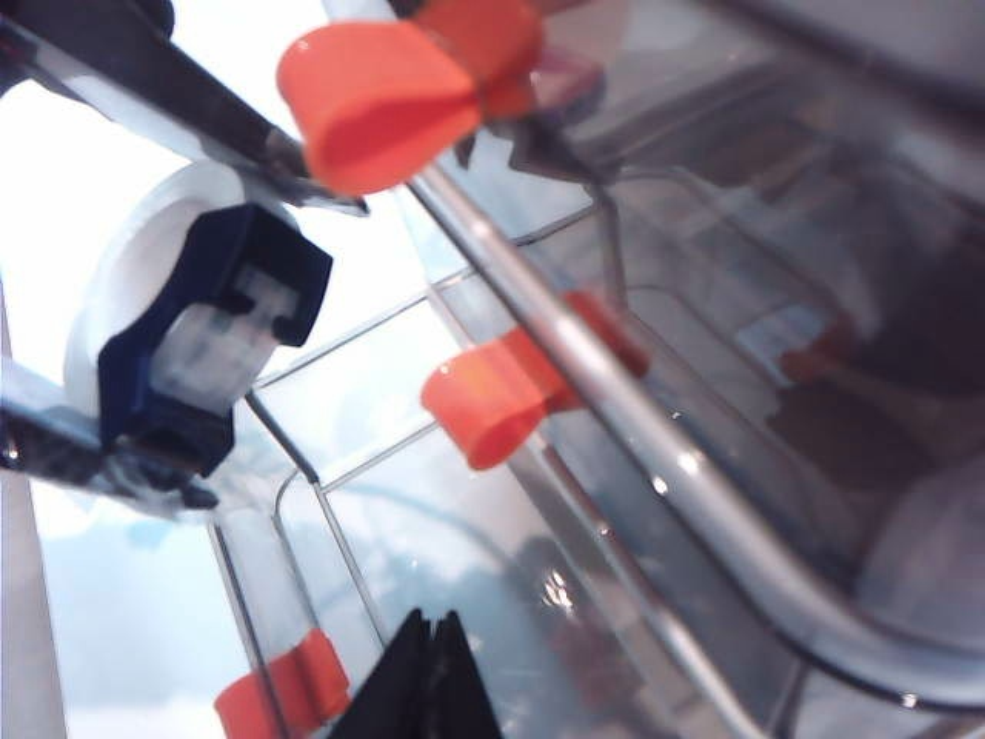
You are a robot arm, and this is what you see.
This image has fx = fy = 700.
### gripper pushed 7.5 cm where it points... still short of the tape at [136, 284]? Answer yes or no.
no

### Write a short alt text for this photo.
A tilted close-up of a metal wire frame with orange clips and clear panels, with dark gripper tips at the bottom edge.

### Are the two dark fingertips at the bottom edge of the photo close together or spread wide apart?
Close together

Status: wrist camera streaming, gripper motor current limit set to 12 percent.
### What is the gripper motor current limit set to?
12 percent

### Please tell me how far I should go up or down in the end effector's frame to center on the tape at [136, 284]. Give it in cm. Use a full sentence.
Aligning the fingers with the tape at [136, 284], as seen in the wrist camera, takes a vertical move of 3.6 cm up.

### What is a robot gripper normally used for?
Grasping and moving objects

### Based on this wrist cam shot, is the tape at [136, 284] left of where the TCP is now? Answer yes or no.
yes

